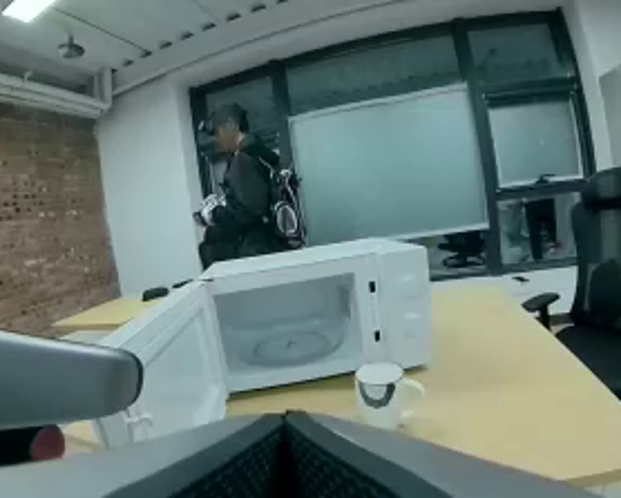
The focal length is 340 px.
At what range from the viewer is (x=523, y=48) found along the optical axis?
238.1cm

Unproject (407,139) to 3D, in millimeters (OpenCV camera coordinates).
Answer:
(835, -937, 2789)

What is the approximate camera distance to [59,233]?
9.232 ft

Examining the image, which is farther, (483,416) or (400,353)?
(400,353)

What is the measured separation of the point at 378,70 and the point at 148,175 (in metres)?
2.452

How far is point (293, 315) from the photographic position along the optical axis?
928 millimetres

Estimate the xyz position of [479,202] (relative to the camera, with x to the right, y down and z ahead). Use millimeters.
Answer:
(1416, -396, 2688)

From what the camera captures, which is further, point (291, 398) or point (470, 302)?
point (470, 302)

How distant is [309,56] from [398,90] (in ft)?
2.900

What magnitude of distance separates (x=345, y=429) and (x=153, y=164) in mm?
3603

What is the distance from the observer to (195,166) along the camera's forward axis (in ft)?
10.745

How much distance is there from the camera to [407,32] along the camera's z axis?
8.668 ft

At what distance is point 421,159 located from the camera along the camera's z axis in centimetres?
278.2

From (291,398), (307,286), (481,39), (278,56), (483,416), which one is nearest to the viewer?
(483,416)

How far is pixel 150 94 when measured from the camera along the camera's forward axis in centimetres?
308.1

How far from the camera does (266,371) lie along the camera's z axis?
2.151 ft

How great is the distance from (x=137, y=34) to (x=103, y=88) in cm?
80.4

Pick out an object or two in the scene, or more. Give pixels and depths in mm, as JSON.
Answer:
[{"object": "cup", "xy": [378, 391], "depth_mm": 469}]
